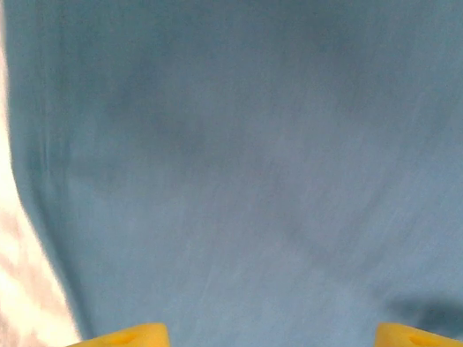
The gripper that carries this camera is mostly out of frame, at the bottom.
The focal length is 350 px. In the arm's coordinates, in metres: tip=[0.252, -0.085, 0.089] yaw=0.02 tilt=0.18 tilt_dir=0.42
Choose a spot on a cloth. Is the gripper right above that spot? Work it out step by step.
Cloth: at (271, 178)
Going straight down, the gripper lands at: (243, 227)
Gap right in the image ~ 0.013 m
Gap up in the image ~ 0.023 m
Image right, in the arm's axes = (cos(yaw), sin(yaw)) = (cos(0.02), sin(0.02)) = (1.000, 0.020)
Image up, in the arm's axes = (-sin(yaw), cos(yaw)) = (-0.020, 1.000)
Move = gap right * image right + gap up * image up = 0.013 * (1.000, 0.020) + 0.023 * (-0.020, 1.000) = (0.013, 0.023) m
New position = tip + move = (0.252, -0.085) + (0.013, 0.023) = (0.265, -0.062) m
Distance to move = sqrt(0.013**2 + 0.023**2) = 0.026 m
Lined up (within 0.02 m)? 0.026 >= 0.02, so no
